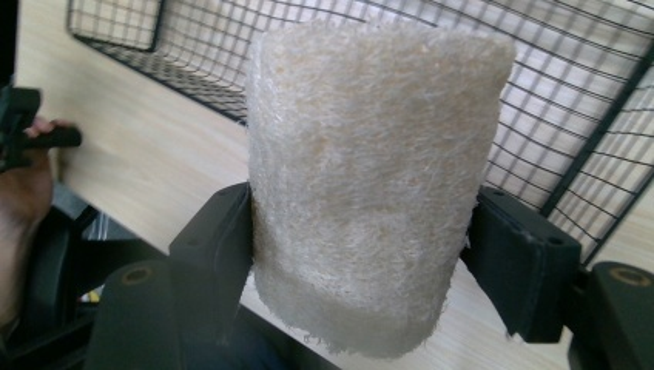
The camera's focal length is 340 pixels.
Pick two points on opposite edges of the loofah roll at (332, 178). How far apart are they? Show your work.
True size ≈ 5.4 cm
Opposite edges: (248, 163), (473, 205)
Size in pixels = √((473 − 248)² + (205 − 163)²) = 229 px
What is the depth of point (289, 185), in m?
0.07
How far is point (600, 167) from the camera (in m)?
0.21
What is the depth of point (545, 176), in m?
0.22
